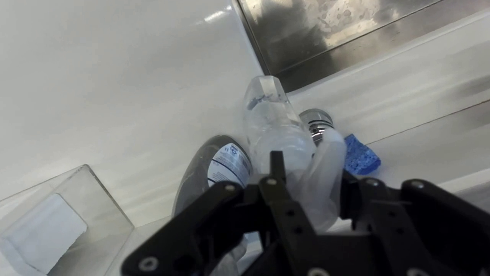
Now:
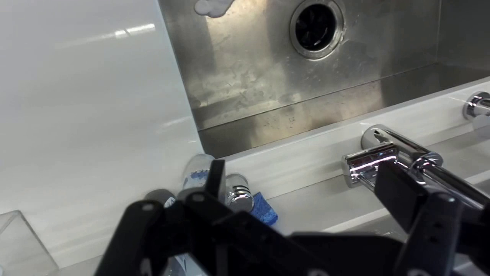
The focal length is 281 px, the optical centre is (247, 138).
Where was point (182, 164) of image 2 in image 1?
[242, 101]
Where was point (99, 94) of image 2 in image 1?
[133, 19]
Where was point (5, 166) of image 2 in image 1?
[66, 118]
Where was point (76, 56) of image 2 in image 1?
out of view
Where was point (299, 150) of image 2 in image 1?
[410, 65]
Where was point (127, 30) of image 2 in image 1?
out of view
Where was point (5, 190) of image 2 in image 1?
[71, 143]
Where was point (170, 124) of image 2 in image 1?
[218, 47]
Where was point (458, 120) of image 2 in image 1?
out of view
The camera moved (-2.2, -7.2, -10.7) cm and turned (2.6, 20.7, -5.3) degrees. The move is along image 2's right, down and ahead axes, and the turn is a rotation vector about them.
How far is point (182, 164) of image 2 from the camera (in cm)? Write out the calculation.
Same point in image 1: (242, 101)
Lens distortion: small
Corrected for the turn = (242, 101) rotated by (-2.6, -20.7, 5.3) degrees = (139, 107)
Parallax in y = 107 - 164 = -57 px
Pixels from centre = 107 - 138 = -31 px
Depth = (focal length * move down - pixels from centre * move ahead) / parallax = (281 * (-7.2) - (-31) * (-10.7)) / (-57) = (-2023.2 - 331.7) / (-57) = -2354.9 / (-57) = 41.3 cm
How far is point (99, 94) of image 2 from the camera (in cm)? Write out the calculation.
Same point in image 1: (133, 19)
Lens distortion: small
Corrected for the turn = (133, 19) rotated by (-2.6, -20.7, 5.3) degrees = (7, -11)
Parallax in y = -11 - 94 = -105 px
Pixels from centre = -11 - 138 = -149 px
Depth = (focal length * move down - pixels from centre * move ahead) / parallax = (281 * (-7.2) - (-149) * (-10.7)) / (-105) = (-2023.2 - 1594.3) / (-105) = -3617.5 / (-105) = 34.5 cm
